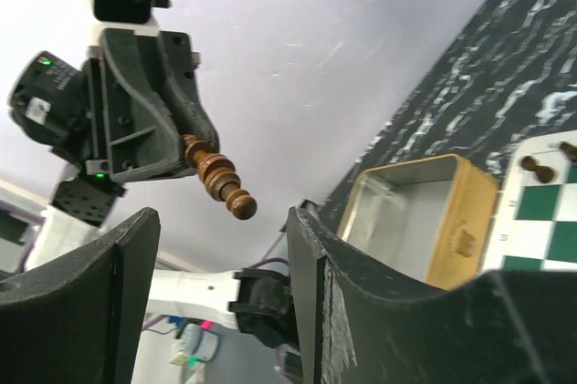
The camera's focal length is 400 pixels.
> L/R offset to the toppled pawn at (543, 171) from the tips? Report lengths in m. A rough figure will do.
0.30 metres right
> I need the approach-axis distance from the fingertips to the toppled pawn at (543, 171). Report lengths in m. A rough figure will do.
about 0.15 metres
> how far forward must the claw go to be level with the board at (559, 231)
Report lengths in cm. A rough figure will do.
about 9 centimetres
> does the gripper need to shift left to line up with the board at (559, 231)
no
